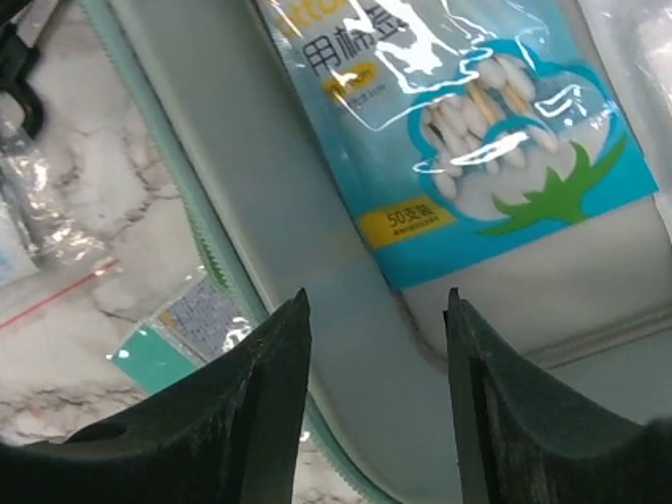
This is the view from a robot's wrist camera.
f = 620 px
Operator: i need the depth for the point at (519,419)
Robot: Somewhere near 7.6 centimetres.
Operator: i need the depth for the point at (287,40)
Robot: Somewhere near 18.0 centimetres.
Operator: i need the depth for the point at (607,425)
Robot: Somewhere near 7.1 centimetres.
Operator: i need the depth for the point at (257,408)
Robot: Somewhere near 9.9 centimetres.
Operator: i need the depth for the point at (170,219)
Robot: Somewhere near 25.6 centimetres.
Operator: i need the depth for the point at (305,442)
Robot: Somewhere near 26.2 centimetres.
